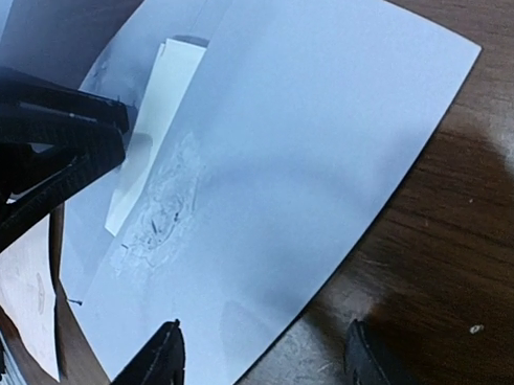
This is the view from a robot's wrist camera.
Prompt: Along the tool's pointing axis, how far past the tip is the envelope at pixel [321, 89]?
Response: Roughly 0.048 meters.

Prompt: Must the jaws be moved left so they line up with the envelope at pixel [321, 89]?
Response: nope

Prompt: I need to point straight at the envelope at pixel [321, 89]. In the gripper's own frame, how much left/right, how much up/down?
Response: Right 0.018 meters / up 0.061 meters.

